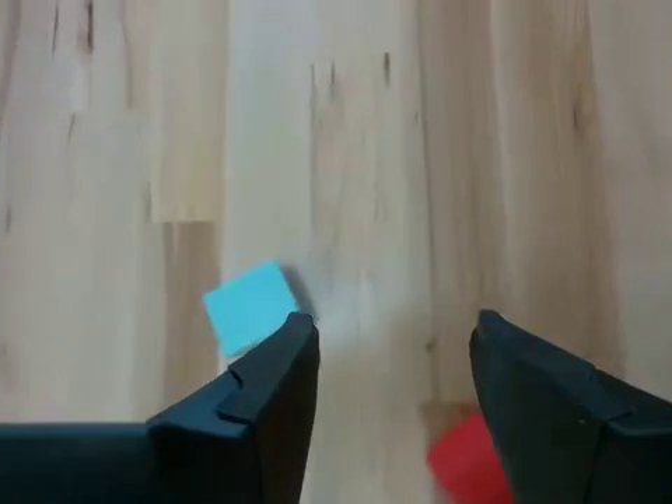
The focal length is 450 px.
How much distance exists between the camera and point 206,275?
219 mm

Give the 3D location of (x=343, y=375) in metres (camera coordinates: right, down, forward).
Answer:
(0.004, 0.055, 0.200)

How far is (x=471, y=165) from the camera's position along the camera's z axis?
0.669 ft

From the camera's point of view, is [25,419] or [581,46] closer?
[581,46]

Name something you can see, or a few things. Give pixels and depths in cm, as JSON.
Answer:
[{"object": "teal block", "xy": [249, 308], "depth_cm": 19.5}]

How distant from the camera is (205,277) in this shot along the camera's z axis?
0.717ft

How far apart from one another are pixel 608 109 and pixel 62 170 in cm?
27.0

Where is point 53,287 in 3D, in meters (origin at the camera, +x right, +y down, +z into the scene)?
(-0.143, 0.018, 0.233)

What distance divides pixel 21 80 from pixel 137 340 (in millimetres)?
163

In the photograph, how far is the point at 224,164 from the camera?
0.226 m

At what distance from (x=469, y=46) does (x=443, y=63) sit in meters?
0.015

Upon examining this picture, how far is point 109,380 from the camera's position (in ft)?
0.719

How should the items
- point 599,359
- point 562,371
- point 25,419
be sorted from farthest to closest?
point 25,419 > point 599,359 > point 562,371

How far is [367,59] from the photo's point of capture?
0.726 feet

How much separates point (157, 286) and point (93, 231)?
0.154ft

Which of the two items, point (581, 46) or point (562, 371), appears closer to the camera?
point (562, 371)

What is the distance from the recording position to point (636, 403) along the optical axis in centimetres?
6.1

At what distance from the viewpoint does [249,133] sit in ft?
0.742
